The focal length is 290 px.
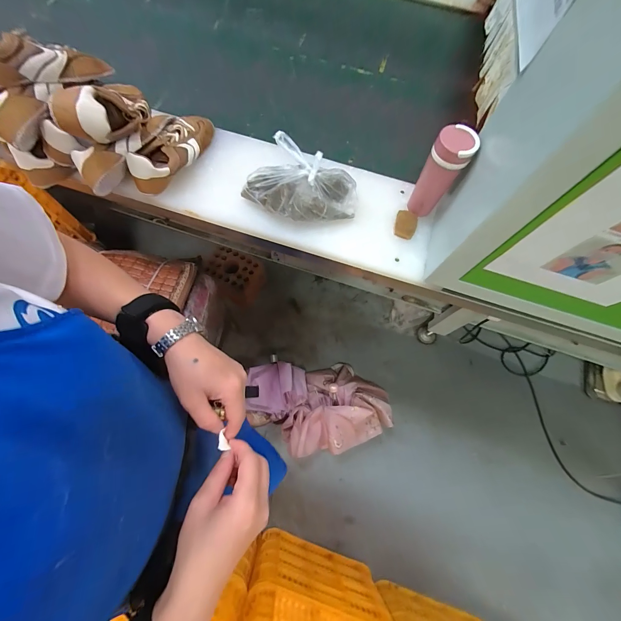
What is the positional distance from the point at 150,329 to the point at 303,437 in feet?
2.88

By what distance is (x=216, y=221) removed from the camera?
62.0cm

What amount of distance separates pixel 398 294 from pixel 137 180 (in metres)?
0.96

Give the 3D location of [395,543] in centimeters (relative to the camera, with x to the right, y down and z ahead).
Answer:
(31.0, 84.8, 104.5)

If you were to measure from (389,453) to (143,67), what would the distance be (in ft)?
5.56

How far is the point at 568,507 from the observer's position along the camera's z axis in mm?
1169

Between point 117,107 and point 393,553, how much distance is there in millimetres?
1499

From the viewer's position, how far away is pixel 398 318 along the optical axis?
133.8cm

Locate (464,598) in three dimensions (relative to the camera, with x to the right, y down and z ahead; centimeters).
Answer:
(52.9, 99.2, 99.0)

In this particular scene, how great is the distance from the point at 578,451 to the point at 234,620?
143.2 cm

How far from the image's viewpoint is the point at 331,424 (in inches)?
41.27

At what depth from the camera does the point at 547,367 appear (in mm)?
1304

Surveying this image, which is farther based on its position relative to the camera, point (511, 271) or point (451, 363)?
point (451, 363)

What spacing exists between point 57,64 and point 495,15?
3.195ft

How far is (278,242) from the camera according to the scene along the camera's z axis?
0.62 metres

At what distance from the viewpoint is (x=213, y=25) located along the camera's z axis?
3.041 feet

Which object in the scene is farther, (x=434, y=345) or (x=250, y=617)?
(x=434, y=345)

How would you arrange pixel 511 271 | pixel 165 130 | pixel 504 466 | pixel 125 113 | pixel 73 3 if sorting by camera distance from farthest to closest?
pixel 504 466, pixel 73 3, pixel 165 130, pixel 125 113, pixel 511 271

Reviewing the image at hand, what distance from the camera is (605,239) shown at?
365 mm

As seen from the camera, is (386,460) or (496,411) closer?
(386,460)

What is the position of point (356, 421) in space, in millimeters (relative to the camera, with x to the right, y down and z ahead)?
(171, 411, 1064)

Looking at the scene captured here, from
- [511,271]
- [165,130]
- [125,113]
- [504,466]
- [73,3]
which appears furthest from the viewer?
[504,466]

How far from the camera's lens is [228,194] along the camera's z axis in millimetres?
620
